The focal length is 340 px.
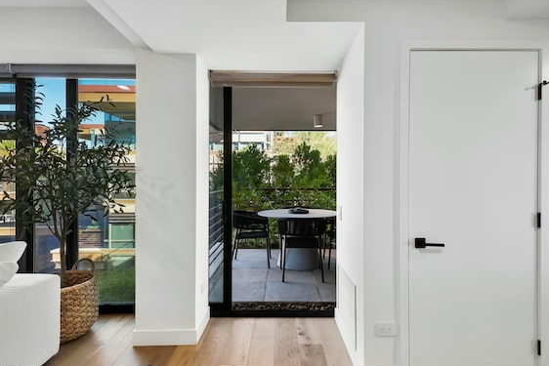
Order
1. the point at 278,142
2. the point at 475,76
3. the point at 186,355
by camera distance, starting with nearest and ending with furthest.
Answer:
1. the point at 475,76
2. the point at 186,355
3. the point at 278,142

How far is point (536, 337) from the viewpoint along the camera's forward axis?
206 cm

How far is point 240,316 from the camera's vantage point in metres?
3.12

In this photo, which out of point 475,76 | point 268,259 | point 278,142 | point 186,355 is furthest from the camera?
point 278,142

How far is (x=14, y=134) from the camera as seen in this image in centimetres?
250

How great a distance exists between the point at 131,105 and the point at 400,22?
2.39 metres

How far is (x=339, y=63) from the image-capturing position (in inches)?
110

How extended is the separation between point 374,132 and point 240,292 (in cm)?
248

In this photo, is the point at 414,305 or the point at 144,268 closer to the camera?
the point at 414,305

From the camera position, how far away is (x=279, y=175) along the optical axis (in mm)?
6046

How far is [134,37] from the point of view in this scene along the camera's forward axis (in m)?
2.38

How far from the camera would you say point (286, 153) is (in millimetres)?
6202

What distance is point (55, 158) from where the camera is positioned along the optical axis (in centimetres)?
257

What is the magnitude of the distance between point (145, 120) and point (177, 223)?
2.67 feet

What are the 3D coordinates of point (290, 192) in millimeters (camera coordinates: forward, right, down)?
(6031, 289, 173)

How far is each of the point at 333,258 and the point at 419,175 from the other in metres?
3.33

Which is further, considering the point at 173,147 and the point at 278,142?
the point at 278,142

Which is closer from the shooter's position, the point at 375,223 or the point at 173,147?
the point at 375,223

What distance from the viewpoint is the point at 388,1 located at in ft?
6.89

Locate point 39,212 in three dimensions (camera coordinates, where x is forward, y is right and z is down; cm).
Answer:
(262, -178, 22)

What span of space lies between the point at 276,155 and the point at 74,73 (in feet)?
11.9

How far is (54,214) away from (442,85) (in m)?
2.88

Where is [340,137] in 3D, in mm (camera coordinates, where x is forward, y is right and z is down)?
(2952, 577, -401)
